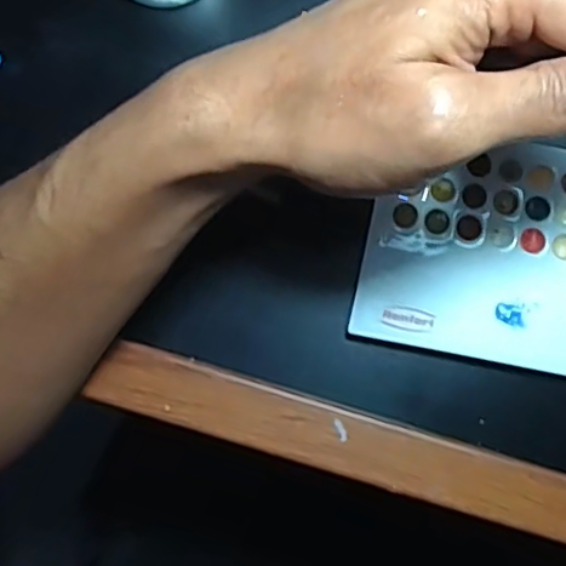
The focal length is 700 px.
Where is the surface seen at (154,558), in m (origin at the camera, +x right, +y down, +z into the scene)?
(-0.079, 0.178, 0.560)

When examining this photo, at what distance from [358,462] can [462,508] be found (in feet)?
0.147

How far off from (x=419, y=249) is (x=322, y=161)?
0.114 meters

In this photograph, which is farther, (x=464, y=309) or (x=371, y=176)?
(x=464, y=309)

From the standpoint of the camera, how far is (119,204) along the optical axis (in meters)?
0.214

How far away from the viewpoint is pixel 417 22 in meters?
0.171

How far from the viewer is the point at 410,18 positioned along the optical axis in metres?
0.172

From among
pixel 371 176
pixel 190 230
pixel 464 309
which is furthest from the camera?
pixel 464 309

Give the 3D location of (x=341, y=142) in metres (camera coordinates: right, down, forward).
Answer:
(0.015, -0.037, 0.182)

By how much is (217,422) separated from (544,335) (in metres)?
0.135

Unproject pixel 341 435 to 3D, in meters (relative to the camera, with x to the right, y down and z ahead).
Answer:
(0.026, 0.057, 0.298)

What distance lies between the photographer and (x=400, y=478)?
0.976 ft

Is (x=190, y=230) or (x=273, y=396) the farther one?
(x=273, y=396)

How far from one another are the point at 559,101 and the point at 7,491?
38.56 inches

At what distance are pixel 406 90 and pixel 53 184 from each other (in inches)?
4.25

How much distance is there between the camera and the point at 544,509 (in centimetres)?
28.9

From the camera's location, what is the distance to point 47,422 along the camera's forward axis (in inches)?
11.08

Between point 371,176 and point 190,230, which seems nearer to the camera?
point 371,176

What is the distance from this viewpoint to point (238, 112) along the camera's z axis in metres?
0.196

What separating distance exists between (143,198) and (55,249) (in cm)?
3.0

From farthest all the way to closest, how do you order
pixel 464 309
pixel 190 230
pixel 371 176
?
pixel 464 309, pixel 190 230, pixel 371 176

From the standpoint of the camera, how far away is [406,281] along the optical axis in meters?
0.291

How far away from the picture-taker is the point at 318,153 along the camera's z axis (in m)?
0.186
